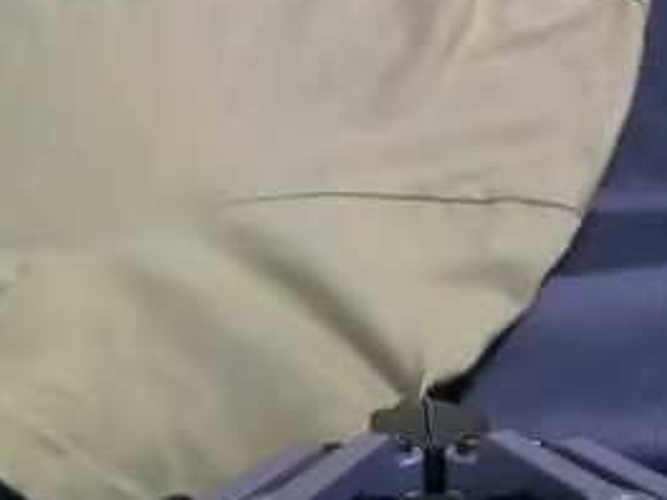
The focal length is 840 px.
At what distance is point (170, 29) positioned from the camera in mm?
366

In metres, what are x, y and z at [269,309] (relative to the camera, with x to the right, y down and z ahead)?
(-0.021, 0.019, 0.275)

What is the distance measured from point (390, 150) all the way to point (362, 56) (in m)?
0.056

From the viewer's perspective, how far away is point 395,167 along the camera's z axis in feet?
0.992

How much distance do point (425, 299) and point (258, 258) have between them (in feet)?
0.188

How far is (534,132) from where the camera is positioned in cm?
30.7

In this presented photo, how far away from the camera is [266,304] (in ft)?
0.894

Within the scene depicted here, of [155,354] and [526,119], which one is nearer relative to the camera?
[155,354]

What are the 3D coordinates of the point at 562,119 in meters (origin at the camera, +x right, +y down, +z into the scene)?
(0.087, -0.049, 0.309)

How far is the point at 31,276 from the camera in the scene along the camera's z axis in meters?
0.288

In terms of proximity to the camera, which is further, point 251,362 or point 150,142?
point 150,142

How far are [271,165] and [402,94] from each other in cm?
6.1

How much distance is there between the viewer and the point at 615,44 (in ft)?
1.091

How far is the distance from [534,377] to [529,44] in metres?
0.153

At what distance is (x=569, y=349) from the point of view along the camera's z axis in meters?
0.252

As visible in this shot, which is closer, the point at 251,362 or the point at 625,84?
the point at 251,362

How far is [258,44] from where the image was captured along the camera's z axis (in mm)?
355
